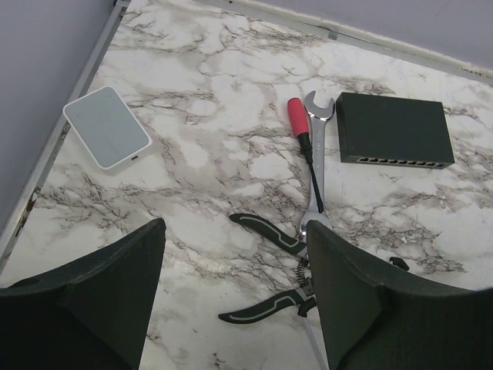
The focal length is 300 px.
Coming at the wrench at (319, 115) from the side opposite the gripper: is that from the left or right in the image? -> right
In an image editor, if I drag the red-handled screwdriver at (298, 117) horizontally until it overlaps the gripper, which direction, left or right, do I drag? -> left
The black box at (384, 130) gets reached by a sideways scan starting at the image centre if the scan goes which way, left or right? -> right
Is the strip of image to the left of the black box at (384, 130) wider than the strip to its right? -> yes
